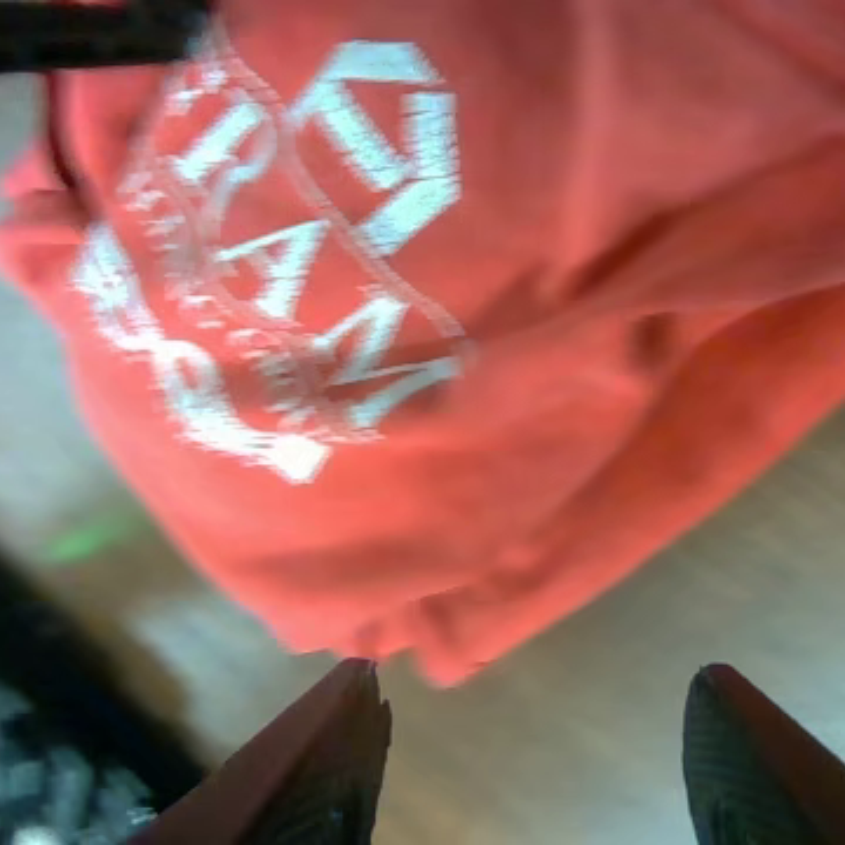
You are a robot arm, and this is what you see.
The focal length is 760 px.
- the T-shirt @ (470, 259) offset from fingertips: 1cm left, 4cm up and 7cm forward.
